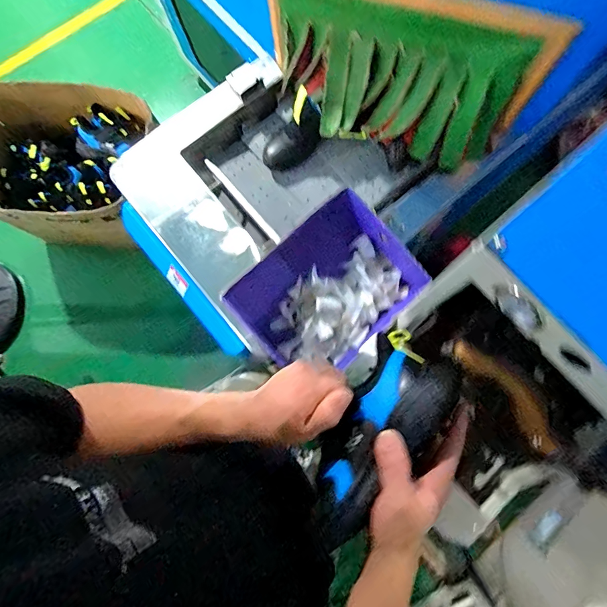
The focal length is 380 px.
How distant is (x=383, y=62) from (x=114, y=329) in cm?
148.3

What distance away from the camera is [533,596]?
1.039m

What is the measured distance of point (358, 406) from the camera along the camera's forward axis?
413 millimetres

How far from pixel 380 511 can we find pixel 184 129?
0.917m

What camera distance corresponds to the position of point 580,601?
36.58 inches

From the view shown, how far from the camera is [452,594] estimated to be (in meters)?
1.162

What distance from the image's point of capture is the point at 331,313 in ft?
2.523

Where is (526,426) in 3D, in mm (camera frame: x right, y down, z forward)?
(335, 185, 557)

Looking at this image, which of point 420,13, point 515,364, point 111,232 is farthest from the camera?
point 111,232

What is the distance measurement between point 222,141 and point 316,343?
0.576 metres

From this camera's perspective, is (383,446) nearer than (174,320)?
Yes

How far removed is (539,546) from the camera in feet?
3.739

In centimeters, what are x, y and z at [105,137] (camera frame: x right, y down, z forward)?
(-66.6, -56.5, 131.4)

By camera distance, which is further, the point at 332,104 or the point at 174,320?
the point at 174,320

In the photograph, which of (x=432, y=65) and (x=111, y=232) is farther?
(x=111, y=232)

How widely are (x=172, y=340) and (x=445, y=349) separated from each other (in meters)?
1.371

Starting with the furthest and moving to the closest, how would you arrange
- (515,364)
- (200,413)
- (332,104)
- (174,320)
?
(174,320), (332,104), (515,364), (200,413)

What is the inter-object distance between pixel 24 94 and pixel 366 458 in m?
1.572

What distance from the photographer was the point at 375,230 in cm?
76.6

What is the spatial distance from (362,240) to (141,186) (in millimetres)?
601

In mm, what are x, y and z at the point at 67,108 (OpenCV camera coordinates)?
(-813, -678, 1349)

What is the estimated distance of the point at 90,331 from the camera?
1.672m

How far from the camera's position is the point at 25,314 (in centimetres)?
164.7
